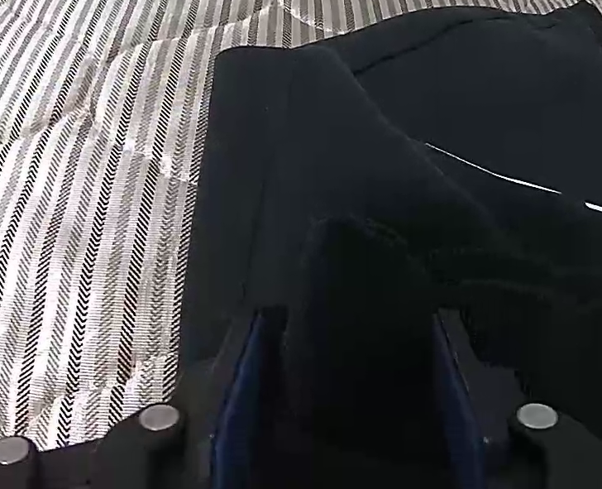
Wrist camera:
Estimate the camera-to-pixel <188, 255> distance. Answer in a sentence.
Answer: Pixel <188, 255> is at a depth of 15.4 centimeters.
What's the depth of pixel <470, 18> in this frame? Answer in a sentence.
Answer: In camera coordinates, pixel <470, 18> has a depth of 21.1 centimeters.
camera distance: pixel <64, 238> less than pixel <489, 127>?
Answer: yes
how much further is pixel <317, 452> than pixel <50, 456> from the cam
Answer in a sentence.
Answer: With pixel <50, 456> set to zero depth, pixel <317, 452> sits at 4.3 centimeters.
